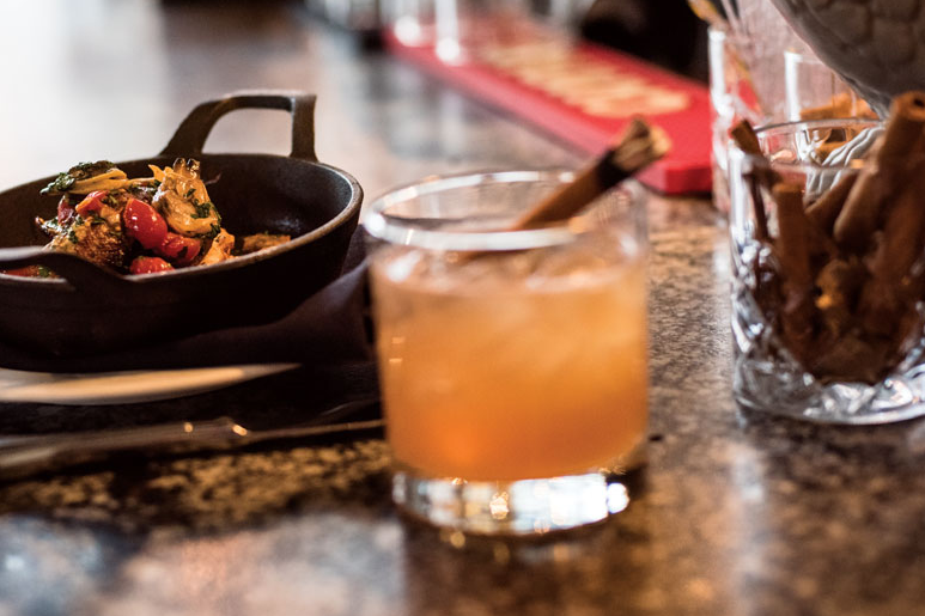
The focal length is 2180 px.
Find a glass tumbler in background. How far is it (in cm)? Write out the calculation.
Position in the image: (510, 354)
Endpoints: (492, 175), (528, 534)
Size in the image = sqrt((528 - 492)**2 + (534 - 175)**2) = 361 px
Actual size ~ 10.4 cm
Depth = focal length * actual size / size in the image = 2180 * 10.4 / 361 = 62.8 cm
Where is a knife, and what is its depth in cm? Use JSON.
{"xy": [85, 449], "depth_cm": 68.8}
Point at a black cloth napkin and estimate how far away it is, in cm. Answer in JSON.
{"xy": [226, 347], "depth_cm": 71.2}
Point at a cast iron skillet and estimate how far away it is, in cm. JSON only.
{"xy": [163, 293], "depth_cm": 70.7}
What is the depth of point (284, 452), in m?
0.701
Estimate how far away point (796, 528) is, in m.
0.632
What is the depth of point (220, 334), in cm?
71.5
